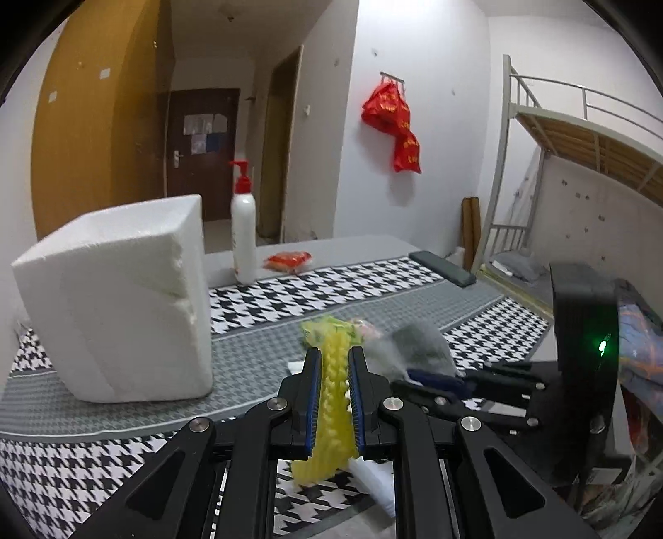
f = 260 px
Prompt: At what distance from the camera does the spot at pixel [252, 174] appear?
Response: 296.1 centimetres

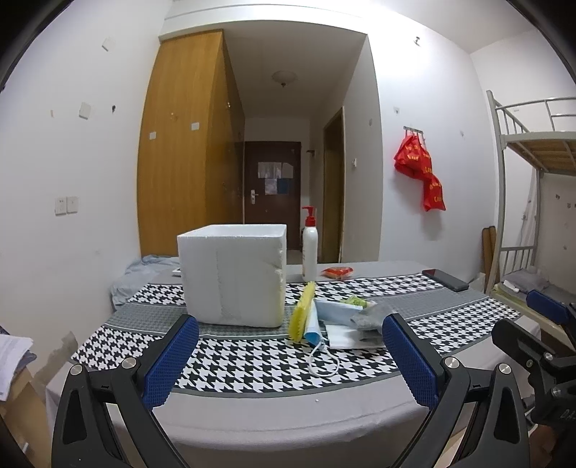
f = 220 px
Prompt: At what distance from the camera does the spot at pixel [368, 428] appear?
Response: 16.7 centimetres

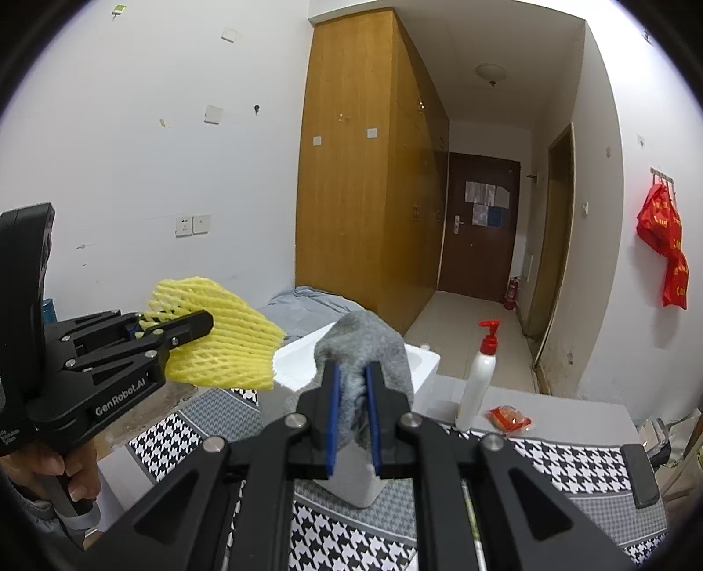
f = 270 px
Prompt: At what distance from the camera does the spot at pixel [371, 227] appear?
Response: 146.1 centimetres

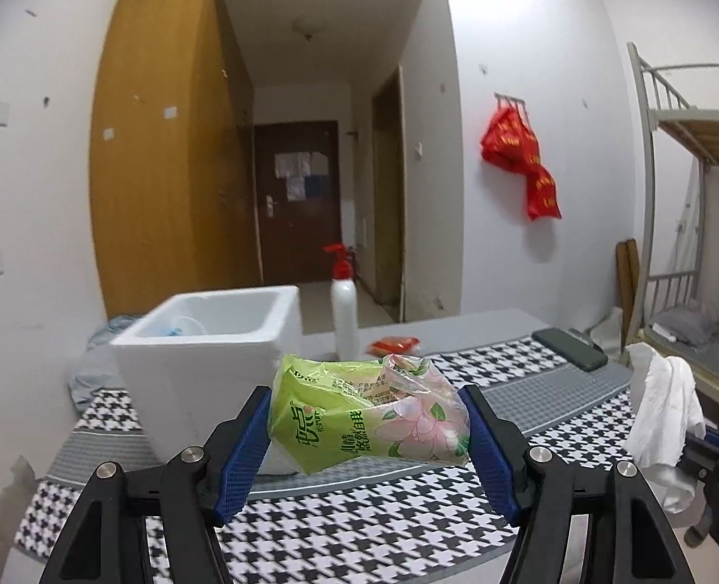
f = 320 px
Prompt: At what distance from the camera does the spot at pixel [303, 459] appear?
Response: 10.3 centimetres

